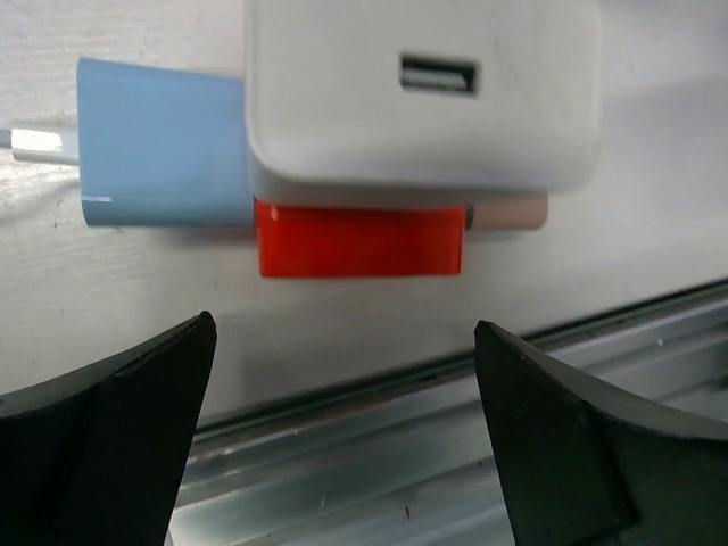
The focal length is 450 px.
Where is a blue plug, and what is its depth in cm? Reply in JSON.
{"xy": [160, 141], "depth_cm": 11.3}
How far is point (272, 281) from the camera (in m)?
0.17
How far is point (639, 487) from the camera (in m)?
0.06
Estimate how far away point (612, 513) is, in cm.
6.8
